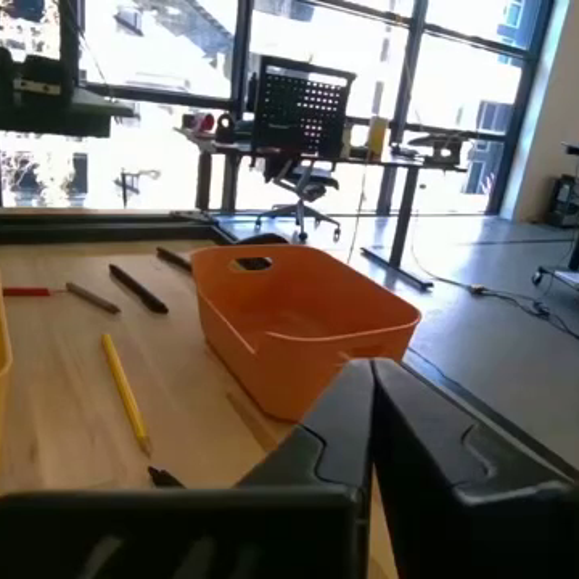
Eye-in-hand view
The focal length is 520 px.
Question: How far is the yellow pencil near <108, 340> from the end effector fingertips? Answer in inches. Leave out the unit.
Answer: 16.0

